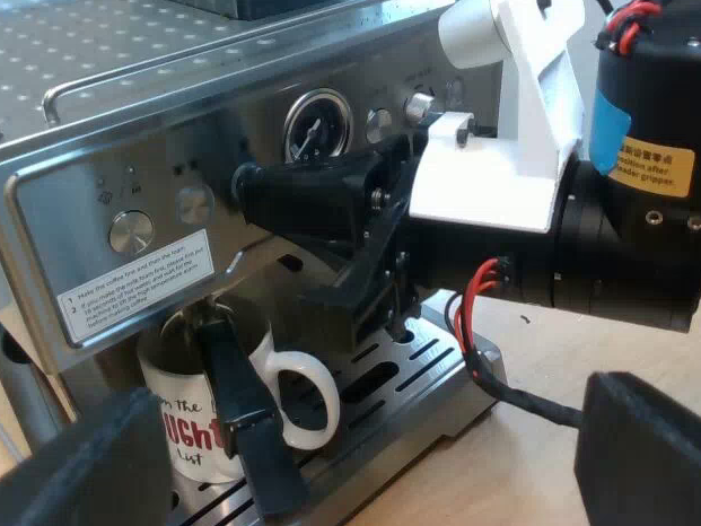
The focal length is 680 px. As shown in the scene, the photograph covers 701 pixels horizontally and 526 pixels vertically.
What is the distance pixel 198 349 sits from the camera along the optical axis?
0.34 m

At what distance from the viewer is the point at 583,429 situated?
11.9 centimetres

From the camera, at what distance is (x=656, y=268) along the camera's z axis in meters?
0.22

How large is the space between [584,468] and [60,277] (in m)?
0.22

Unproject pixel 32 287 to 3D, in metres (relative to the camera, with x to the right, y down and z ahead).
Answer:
(-0.120, 0.009, 0.261)

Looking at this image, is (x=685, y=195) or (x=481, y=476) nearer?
(x=685, y=195)

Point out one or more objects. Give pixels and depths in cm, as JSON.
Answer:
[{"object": "white mug", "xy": [200, 409], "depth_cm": 39.9}, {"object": "wooden table", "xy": [527, 474], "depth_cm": 50.0}, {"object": "espresso machine", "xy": [97, 159], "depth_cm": 25.9}]

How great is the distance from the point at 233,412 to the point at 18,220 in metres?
0.12

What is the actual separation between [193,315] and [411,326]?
9.75 inches

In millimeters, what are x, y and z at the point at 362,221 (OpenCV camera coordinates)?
(5, -16, 269)

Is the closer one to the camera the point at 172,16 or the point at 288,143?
the point at 288,143

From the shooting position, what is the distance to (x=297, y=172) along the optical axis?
0.29m

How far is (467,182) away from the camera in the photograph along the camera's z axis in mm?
242

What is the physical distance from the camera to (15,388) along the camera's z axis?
40.2cm

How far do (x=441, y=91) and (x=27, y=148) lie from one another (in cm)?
22.5

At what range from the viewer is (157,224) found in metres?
0.29

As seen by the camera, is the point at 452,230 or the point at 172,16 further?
the point at 172,16

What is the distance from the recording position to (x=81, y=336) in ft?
0.94
